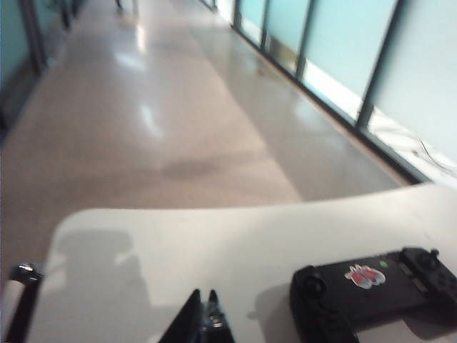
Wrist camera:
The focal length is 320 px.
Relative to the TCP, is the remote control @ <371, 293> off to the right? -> yes
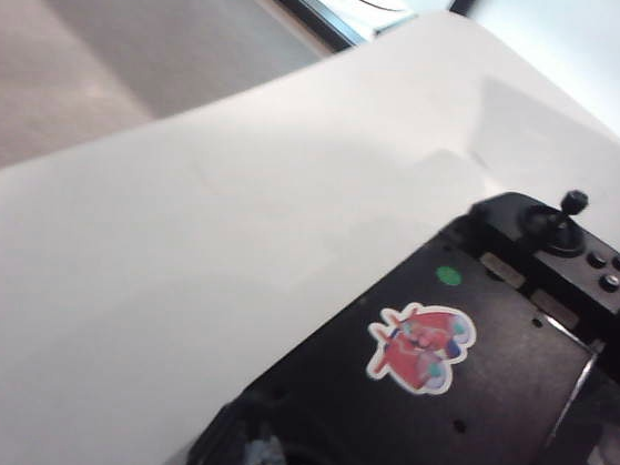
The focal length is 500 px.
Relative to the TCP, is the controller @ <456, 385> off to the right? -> yes
